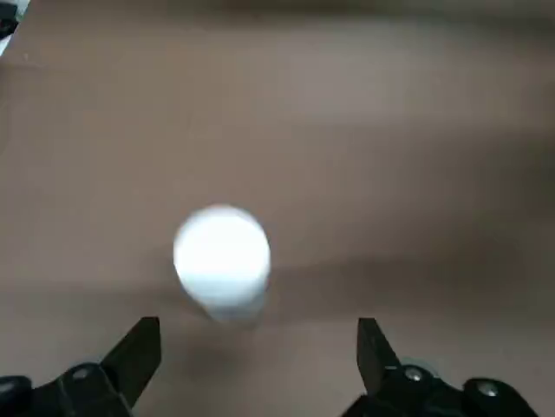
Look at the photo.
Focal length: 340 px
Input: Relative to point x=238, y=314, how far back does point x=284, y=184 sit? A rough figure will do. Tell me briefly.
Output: Approximately 22 cm.
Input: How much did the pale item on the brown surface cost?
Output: Can't tell from the photo.
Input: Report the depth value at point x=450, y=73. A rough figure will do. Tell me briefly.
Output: Roughly 54 cm from the viewpoint.
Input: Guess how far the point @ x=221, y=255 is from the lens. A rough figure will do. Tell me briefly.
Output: About 21 cm from the camera.
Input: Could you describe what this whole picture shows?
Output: A bright white, rounded object sits on a plain brownish surface, with soft shadows around it. Two black gripper fingers with metal screws reach in from the bottom corners. The view is rather blurry.
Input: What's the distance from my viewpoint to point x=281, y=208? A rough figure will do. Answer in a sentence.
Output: The camera is 43 cm from point x=281, y=208.
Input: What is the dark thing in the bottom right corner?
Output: A black gripper finger.
